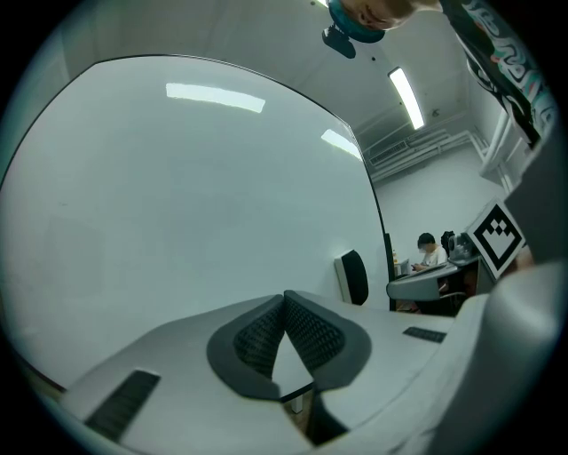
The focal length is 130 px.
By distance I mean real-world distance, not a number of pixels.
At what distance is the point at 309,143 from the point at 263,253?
30.6 centimetres

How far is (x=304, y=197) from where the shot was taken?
25.6 centimetres

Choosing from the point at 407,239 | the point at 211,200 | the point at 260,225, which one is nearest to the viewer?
the point at 211,200

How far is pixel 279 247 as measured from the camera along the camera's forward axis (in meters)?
0.202

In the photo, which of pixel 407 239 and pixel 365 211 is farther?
pixel 407 239

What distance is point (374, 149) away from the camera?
2.651 metres

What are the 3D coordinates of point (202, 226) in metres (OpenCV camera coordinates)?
(-0.102, 0.000, 0.154)

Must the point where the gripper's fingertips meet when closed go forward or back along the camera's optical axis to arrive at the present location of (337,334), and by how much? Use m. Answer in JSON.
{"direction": "back", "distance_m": 0.057}

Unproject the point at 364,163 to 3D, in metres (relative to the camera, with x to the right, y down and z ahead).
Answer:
(0.350, -0.273, 0.501)

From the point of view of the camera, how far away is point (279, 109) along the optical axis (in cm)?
29.8

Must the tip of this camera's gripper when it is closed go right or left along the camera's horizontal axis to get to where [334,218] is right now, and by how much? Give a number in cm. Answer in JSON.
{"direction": "right", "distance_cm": 10.4}

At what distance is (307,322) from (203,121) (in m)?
0.316

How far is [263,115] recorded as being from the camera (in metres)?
0.260

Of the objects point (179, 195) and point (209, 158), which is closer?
point (179, 195)

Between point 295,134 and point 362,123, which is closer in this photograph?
point 295,134

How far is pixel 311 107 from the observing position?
40.8cm

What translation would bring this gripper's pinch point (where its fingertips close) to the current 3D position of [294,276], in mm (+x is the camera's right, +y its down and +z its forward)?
(8, 26, 92)

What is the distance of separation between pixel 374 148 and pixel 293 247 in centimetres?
378.8

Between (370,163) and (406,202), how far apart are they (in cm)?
127.9

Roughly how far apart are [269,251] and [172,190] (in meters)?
0.157

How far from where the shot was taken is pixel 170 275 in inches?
4.78

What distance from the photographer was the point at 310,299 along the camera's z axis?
3.44 inches

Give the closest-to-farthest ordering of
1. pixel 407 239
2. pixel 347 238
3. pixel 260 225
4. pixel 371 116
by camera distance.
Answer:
pixel 260 225, pixel 347 238, pixel 371 116, pixel 407 239

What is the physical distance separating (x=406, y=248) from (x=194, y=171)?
3744 mm

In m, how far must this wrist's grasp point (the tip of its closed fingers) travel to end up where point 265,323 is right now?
0.041

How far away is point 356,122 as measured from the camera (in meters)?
2.065

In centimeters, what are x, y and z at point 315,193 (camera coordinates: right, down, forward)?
(6.7, -7.1, 27.6)
